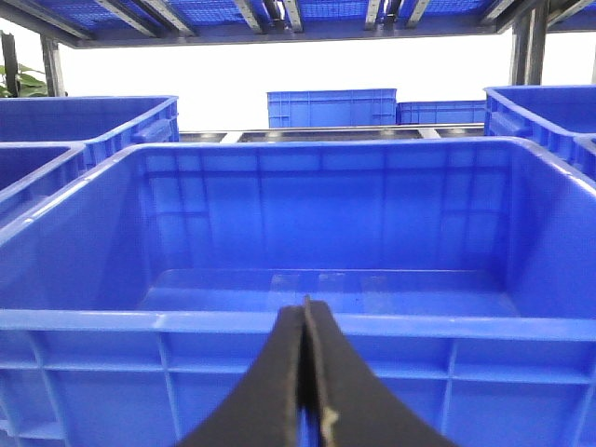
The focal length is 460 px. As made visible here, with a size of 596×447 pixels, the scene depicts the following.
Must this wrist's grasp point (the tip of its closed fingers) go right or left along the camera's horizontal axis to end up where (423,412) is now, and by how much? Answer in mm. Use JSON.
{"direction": "right", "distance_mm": 61}

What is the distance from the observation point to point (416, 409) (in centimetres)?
22.9

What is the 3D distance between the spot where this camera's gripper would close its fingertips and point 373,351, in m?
0.111

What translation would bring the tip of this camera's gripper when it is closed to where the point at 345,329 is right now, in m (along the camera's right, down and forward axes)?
(0.020, 0.022, 0.097)

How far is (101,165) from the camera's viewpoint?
1.482 ft

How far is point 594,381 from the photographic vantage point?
21.3 cm

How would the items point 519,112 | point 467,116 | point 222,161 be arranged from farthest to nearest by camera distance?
point 467,116, point 519,112, point 222,161

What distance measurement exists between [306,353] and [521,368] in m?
0.166

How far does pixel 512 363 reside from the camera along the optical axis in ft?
0.703

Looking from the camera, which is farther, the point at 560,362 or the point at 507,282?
the point at 507,282

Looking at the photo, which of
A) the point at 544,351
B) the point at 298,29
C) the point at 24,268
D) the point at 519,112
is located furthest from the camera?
the point at 298,29

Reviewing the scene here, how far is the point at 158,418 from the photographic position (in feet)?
0.799

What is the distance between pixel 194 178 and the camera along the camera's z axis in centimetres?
52.2

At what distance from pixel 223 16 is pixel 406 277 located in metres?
1.751

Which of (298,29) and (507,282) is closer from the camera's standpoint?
(507,282)

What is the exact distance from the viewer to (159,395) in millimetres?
237

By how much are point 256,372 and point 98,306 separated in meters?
0.384

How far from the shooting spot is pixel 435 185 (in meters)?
0.504

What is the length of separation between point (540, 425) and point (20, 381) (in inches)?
10.41

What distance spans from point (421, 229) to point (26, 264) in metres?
0.390

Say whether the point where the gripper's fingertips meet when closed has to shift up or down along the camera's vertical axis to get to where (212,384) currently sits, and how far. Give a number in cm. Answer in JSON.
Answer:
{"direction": "down", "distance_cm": 5.4}

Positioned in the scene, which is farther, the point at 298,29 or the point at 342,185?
the point at 298,29

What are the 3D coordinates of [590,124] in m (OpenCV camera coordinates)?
(0.504, -0.151, 0.788)

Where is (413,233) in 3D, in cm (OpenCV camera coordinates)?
(13.6, 2.3, 52.9)

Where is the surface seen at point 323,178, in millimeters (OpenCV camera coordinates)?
(32, -38, 509)

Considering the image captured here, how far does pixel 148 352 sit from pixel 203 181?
1.038ft

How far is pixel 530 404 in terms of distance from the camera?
223mm
